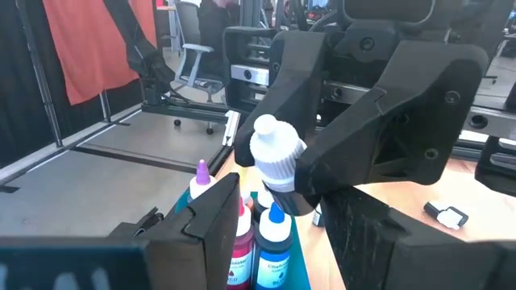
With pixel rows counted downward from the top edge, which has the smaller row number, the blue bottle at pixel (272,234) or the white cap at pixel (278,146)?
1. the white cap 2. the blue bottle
1. the white cap
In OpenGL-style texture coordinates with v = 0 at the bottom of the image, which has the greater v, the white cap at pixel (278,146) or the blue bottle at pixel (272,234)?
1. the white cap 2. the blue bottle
1. the white cap
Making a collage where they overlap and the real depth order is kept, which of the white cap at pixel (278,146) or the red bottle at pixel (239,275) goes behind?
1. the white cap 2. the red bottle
2. the red bottle
